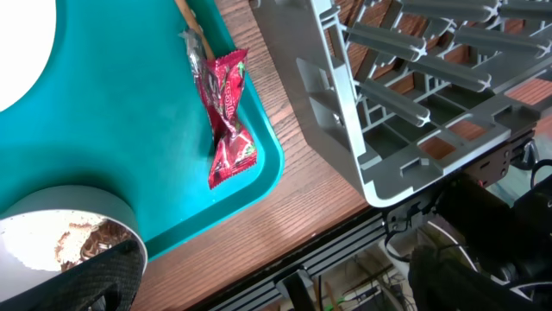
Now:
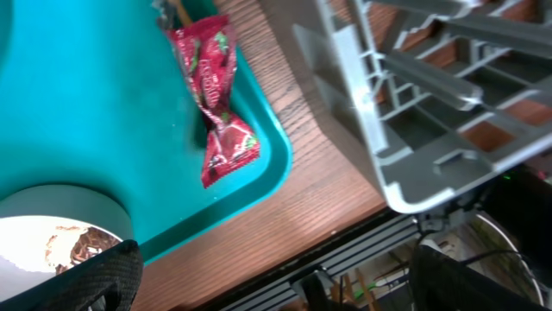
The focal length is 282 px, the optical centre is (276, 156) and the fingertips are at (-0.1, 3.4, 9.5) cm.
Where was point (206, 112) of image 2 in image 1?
[226, 123]
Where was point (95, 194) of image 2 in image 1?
[104, 193]
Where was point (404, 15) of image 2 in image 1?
[375, 53]
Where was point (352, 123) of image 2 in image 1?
[340, 135]
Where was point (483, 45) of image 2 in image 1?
[433, 78]
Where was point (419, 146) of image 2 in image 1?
[387, 155]
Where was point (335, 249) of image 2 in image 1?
[314, 250]
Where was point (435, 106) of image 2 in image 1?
[398, 124]
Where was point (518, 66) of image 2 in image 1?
[459, 96]
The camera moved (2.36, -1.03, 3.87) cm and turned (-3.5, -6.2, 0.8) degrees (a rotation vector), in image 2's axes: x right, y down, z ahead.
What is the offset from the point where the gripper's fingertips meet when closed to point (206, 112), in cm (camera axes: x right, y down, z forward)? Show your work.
Match in image 1: (226, 123)
Lens distortion: small
With the camera's turn undone = (226, 123) rotated by (3.5, 6.2, -0.8) degrees = (256, 106)
Disparity in x = 256 − 206 = 50 px
Pixels from centre = 256 − 276 = -20 px
Depth = (focal length × move right − pixels from centre × move ahead) / disparity = (282 × 2.36 − (-20) × 3.87) / 50 = (665.52 − (-77.4)) / 50 = 742.92 / 50 = 14.9 cm
Right of the camera = (x − centre x) × depth / focal length = (206 − 276) × 14.9 / 282 = -3.7 cm
Down from the camera = (y − centre y) × depth / focal length = (112 − 156) × 14.9 / 282 = -2.3 cm
From the fingertips = (right, down, depth) − fingertips = (-3.7, -2.3, 14.9) − (-0.1, 3.4, 9.5) = (-3.6, -5.7, 5.4) cm
If I closed now, would that point be between the fingertips? no
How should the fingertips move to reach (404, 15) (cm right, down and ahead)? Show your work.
Match in image 1: (375, 53)
Lens distortion: small
With the camera's turn undone = (375, 53) rotated by (3.5, 6.2, -0.8) degrees = (412, 26)
Disparity in y = 26 − 15 = 11 px
Pixels from centre = 26 − 156 = -130 px
Depth = (focal length × move down − pixels from centre × move ahead) / disparity = (282 × (-1.03) − (-130) × 3.87) / 11 = (-290.46 − (-503.1)) / 11 = 212.64 / 11 = 19.3 cm
Right of the camera = (x − centre x) × depth / focal length = (404 − 276) × 19.3 / 282 = 8.8 cm
Down from the camera = (y − centre y) × depth / focal length = (15 − 156) × 19.3 / 282 = -9.7 cm
From the fingertips = (right, down, depth) − fingertips = (8.8, -9.7, 19.3) − (-0.1, 3.4, 9.5) = (8.9, -13.1, 9.8) cm
If I closed now, would that point be between the fingertips? no
